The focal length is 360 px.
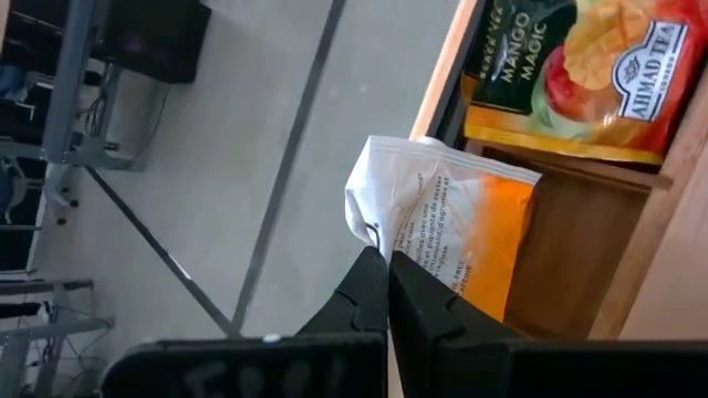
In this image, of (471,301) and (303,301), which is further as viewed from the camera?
(303,301)

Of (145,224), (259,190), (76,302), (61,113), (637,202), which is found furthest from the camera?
(76,302)

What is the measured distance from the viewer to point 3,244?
11.237 ft

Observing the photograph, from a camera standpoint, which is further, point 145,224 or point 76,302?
point 76,302

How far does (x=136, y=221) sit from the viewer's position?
248.9cm

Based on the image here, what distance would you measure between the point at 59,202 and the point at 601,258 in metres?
4.39

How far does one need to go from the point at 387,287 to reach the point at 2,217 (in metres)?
4.27

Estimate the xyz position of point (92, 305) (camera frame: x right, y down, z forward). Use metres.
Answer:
(-2.150, 0.840, 2.877)

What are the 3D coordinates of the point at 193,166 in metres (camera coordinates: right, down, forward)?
(-0.954, -0.209, 2.075)

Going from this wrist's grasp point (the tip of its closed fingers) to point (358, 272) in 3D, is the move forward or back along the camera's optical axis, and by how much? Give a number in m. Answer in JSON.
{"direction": "back", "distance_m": 0.023}

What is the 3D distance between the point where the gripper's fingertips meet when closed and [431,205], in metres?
0.02

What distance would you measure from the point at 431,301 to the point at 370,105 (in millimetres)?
1291

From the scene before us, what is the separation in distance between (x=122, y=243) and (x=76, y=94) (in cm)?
110.2

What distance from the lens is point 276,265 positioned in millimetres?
1565

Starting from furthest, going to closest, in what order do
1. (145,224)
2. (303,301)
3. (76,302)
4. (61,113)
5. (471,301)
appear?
(76,302), (145,224), (61,113), (303,301), (471,301)

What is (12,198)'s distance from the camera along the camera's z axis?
116.27 inches

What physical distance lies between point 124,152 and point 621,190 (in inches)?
125.06

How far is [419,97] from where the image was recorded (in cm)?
117.0

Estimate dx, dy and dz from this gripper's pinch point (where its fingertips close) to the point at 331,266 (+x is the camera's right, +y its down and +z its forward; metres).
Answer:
(-0.108, 0.226, 1.252)

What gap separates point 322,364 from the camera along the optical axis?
0.119 ft

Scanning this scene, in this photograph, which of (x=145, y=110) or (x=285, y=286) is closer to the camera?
(x=285, y=286)

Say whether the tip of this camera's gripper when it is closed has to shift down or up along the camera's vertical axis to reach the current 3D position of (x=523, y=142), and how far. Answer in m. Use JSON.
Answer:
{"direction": "up", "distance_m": 0.043}

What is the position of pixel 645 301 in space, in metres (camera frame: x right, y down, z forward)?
(0.130, 0.045, 0.160)

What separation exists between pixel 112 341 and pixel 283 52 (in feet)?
7.88

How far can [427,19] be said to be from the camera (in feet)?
3.85

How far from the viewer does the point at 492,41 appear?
0.427 ft

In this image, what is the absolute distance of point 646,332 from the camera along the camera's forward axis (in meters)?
0.16
